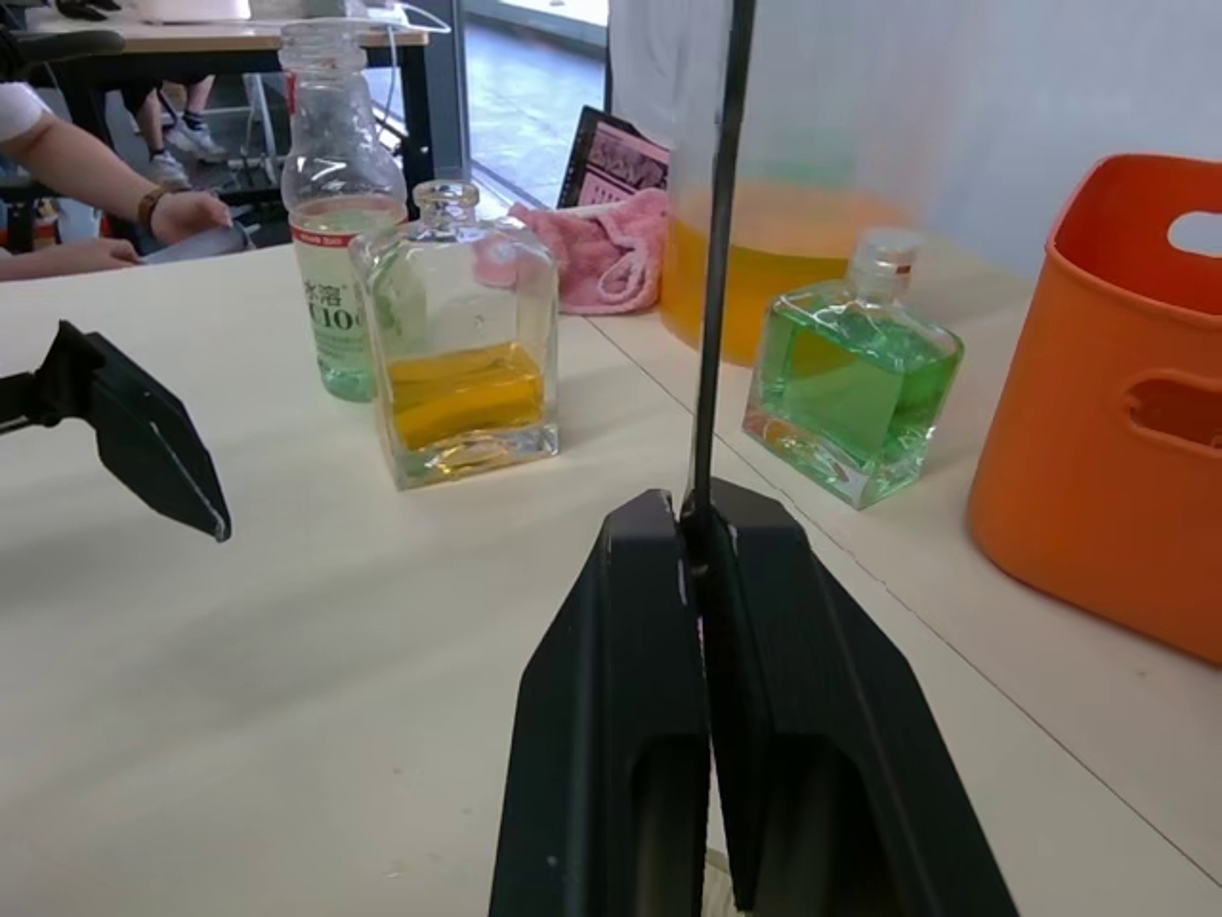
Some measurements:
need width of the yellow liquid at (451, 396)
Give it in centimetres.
Edge to edge, the yellow liquid at (451, 396) spans 4.2 cm.
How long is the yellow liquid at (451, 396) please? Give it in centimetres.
The estimate for the length of the yellow liquid at (451, 396) is 7.5 cm.
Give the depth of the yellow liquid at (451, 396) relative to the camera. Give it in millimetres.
From the lens, the yellow liquid at (451, 396) is about 373 mm away.
